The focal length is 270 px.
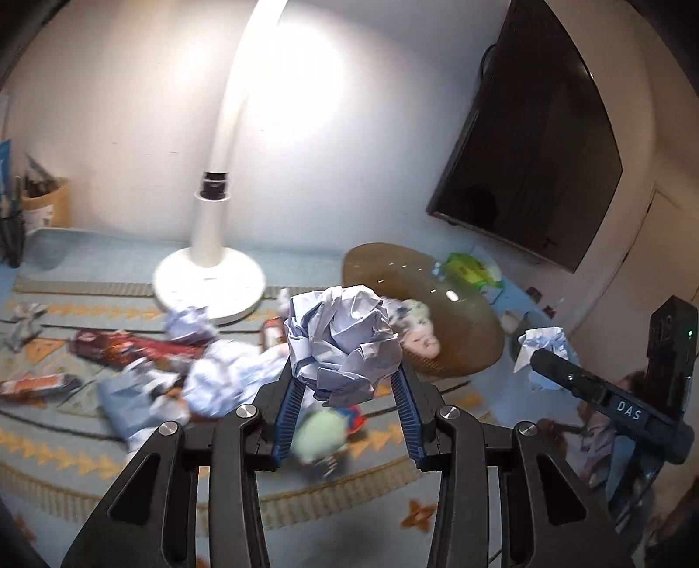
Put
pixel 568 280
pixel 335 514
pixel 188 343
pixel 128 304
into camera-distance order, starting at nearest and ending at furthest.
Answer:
pixel 335 514 < pixel 188 343 < pixel 128 304 < pixel 568 280

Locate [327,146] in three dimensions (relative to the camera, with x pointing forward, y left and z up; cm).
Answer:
(37.6, 2.9, 22.7)

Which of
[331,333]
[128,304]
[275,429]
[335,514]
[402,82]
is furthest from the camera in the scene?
[402,82]

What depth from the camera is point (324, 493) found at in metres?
0.184

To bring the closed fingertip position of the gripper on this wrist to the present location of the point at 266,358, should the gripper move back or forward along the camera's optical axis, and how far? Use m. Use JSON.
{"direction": "forward", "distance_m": 0.066}

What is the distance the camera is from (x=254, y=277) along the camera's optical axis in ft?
1.169

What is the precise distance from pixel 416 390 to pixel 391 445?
0.199 m

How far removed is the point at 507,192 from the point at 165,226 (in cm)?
60.3

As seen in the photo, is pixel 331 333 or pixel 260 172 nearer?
pixel 331 333

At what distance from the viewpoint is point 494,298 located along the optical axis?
0.600m

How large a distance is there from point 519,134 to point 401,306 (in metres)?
0.367

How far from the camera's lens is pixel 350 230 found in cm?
49.4

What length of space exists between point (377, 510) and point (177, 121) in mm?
515

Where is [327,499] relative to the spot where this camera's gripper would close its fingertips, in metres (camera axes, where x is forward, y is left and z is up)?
(0.049, 0.016, -0.144)

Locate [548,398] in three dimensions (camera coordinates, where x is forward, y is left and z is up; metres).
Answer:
(0.376, -0.388, -0.206)

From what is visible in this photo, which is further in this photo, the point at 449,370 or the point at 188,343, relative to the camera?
the point at 449,370

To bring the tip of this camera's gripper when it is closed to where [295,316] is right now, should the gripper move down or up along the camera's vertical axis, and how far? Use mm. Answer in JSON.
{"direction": "up", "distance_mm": 25}

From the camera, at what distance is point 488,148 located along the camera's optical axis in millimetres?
342

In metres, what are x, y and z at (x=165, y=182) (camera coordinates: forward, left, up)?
(0.312, 0.272, 0.164)

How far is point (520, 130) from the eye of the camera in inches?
12.91

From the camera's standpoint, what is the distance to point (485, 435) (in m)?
0.067

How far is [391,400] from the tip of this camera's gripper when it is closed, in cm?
19.5

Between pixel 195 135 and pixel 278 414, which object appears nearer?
pixel 278 414

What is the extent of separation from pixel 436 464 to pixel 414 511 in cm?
20.3

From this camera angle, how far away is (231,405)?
6.62 inches

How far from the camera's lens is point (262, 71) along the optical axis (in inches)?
10.35

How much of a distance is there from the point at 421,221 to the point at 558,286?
1.054m
